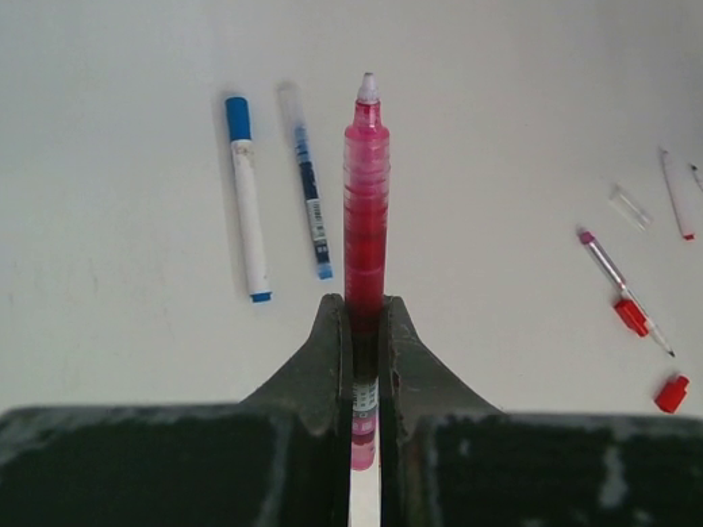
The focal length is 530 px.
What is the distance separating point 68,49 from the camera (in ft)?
1.17

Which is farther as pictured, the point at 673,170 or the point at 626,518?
the point at 673,170

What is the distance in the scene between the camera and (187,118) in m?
0.37

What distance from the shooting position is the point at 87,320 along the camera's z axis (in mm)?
344

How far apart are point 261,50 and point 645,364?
406mm

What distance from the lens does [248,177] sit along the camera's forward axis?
366 mm

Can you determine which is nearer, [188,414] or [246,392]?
[188,414]

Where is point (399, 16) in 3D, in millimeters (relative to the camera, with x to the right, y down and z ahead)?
(39, -200, 416)

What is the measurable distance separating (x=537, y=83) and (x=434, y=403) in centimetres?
43.1

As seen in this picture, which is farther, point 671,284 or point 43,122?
point 671,284

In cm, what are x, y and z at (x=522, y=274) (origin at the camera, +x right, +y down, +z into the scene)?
(13.9, 0.9, 42.2)

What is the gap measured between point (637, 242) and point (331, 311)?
0.41 meters

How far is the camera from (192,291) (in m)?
0.36

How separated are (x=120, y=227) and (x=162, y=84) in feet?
0.34

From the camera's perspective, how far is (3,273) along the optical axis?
335mm

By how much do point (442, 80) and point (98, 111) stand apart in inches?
10.17

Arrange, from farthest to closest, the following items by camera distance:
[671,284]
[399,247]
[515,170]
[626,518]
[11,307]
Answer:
[671,284]
[515,170]
[399,247]
[11,307]
[626,518]

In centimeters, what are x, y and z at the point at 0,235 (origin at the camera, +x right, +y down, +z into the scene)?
(-22.1, -1.8, 33.6)

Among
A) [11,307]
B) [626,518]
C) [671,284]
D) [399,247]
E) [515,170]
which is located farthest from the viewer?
[671,284]

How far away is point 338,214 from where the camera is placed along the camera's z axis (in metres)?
0.39

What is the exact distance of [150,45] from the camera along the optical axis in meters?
0.37

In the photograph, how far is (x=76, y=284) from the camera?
13.57 inches

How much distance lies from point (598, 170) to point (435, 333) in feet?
0.68
